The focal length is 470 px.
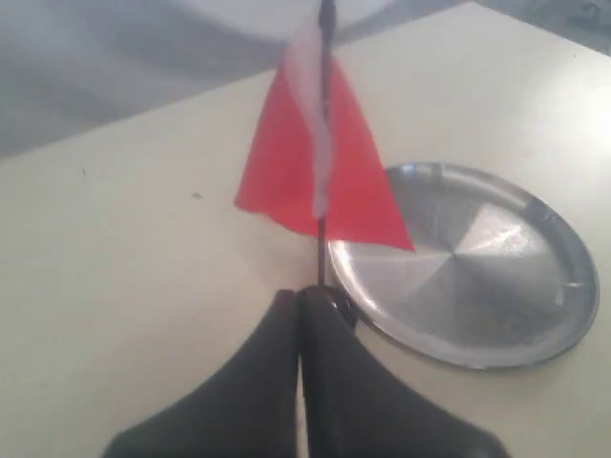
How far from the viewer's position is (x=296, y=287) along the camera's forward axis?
46.4 cm

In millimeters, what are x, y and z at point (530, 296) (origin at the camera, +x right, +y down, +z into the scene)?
(210, 82, 440)

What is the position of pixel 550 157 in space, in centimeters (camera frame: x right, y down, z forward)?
(31.3, -6.3, 60.3)

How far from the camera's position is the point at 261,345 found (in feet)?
0.28

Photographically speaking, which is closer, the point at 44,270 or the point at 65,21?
the point at 44,270

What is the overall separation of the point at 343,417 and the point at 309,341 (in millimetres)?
31

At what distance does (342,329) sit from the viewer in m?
0.10

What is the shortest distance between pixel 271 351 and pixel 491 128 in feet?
2.10

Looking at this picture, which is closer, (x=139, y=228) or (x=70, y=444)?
(x=70, y=444)

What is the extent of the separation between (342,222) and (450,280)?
0.17m

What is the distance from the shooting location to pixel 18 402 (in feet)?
1.21

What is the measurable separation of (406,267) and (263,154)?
21.4 centimetres

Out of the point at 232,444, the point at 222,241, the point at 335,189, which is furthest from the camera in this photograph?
the point at 222,241

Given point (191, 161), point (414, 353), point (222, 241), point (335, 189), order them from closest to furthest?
1. point (335, 189)
2. point (414, 353)
3. point (222, 241)
4. point (191, 161)

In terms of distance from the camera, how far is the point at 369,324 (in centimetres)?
43.1

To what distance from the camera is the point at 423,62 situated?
0.80 metres

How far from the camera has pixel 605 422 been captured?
1.212 feet

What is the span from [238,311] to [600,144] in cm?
52.2

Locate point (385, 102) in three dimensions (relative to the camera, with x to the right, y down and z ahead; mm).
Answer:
(122, -158, 706)

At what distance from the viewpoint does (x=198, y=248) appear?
1.623 feet

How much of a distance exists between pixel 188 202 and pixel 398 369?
0.29 metres

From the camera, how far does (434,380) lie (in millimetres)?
397

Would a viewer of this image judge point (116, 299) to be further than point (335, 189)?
Yes
